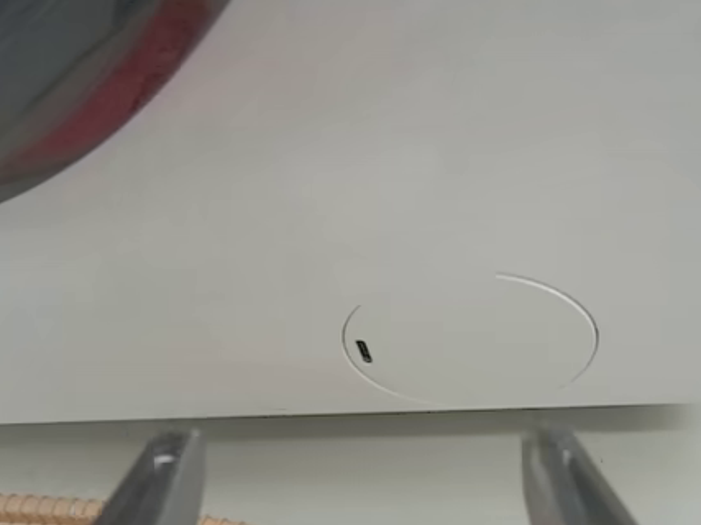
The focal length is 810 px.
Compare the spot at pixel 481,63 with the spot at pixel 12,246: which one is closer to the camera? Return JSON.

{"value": "spot at pixel 481,63"}

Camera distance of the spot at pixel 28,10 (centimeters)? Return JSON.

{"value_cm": 21.7}

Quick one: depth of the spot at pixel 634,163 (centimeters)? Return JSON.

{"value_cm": 28.3}

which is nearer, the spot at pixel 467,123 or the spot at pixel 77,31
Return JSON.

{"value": "spot at pixel 77,31"}

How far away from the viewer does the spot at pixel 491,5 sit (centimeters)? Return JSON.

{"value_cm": 24.8}

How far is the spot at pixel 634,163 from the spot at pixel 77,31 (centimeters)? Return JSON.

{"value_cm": 17.9}

